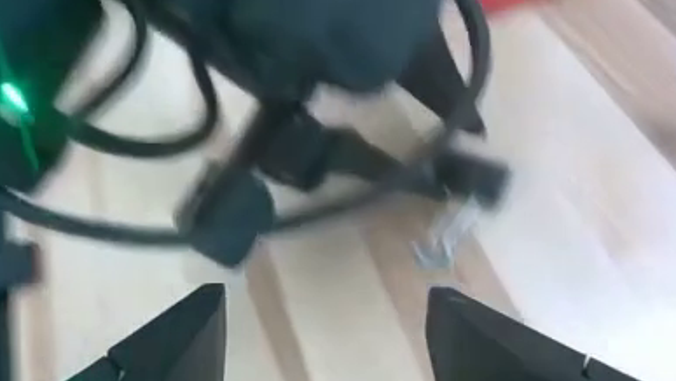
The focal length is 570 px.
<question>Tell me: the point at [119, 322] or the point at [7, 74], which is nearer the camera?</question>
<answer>The point at [7, 74]</answer>
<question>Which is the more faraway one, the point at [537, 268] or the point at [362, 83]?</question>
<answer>The point at [537, 268]</answer>
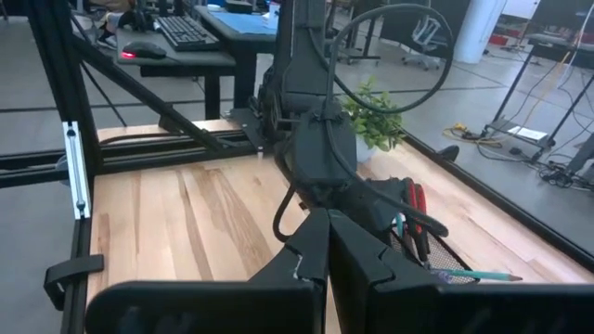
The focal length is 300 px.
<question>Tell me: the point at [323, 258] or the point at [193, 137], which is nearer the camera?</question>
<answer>The point at [323, 258]</answer>
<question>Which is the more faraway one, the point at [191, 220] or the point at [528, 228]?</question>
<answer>The point at [528, 228]</answer>
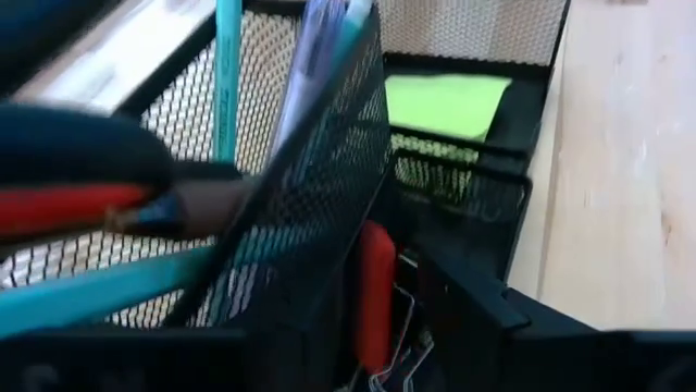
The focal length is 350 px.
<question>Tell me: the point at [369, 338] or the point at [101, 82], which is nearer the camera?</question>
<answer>The point at [369, 338]</answer>
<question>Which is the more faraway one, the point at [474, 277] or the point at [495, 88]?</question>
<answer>The point at [495, 88]</answer>
